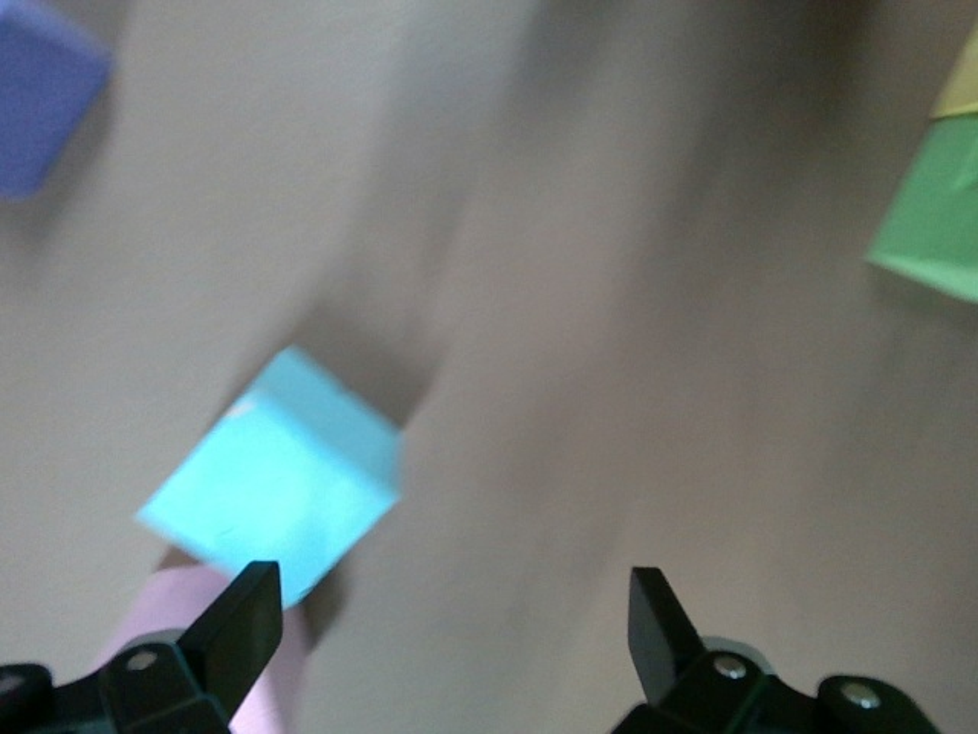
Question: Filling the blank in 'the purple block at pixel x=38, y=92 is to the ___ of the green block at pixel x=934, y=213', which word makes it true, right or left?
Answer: Left.

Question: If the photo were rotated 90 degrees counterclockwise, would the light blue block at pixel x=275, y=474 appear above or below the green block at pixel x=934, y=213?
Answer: Below.

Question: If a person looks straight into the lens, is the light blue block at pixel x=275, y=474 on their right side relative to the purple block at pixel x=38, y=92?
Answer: No.

